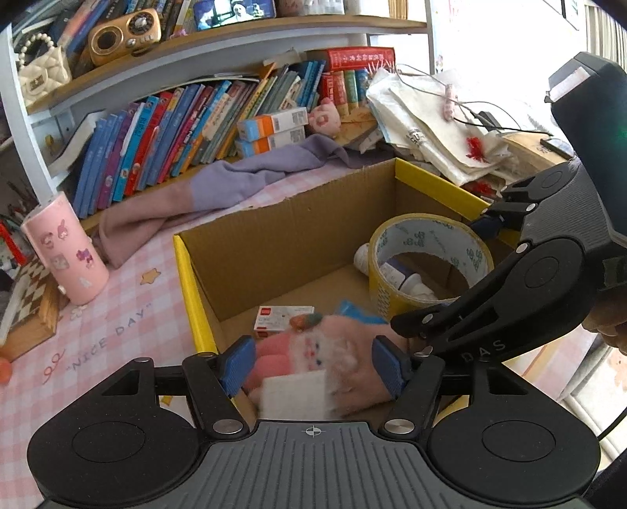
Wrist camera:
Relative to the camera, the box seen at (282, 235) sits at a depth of 27.7 centimetres.
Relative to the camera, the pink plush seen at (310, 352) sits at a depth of 22.8 centimetres.
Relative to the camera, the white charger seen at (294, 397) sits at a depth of 20.7 centimetres.
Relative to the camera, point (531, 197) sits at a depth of 14.2 centimetres.
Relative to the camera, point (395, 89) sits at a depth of 48.8 centimetres.
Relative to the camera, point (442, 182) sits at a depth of 24.4 centimetres.
